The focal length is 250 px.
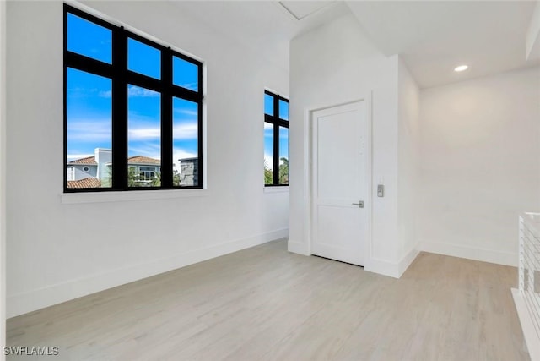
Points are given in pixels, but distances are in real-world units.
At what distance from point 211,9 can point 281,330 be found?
13.2 feet

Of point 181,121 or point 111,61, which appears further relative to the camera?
point 181,121

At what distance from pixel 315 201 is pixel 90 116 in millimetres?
3179

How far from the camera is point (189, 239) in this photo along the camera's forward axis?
3668mm

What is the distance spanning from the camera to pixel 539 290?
8.75 ft

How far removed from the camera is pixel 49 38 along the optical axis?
247 centimetres

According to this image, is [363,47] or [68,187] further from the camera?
[363,47]

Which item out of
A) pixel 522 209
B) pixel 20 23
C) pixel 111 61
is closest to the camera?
pixel 20 23

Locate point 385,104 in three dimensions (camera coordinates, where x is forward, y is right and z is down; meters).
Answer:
(3.23, 1.48, -0.98)

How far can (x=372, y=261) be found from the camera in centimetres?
333

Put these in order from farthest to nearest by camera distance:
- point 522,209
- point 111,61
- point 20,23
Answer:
point 522,209 → point 111,61 → point 20,23

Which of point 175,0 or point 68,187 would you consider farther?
point 175,0

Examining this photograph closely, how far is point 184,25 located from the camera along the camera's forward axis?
3.61 m

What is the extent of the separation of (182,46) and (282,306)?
360cm

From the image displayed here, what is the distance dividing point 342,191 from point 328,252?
0.97m

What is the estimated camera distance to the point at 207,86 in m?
3.90

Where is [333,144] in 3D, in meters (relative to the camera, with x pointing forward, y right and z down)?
(3.80, 0.96, -0.54)

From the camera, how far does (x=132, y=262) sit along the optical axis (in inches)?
121

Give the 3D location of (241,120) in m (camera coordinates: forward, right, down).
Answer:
(4.44, -0.50, -1.06)

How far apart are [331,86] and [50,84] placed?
133 inches

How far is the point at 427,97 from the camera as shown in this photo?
427 cm

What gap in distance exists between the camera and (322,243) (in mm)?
3938

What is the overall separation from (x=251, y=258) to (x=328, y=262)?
119 centimetres
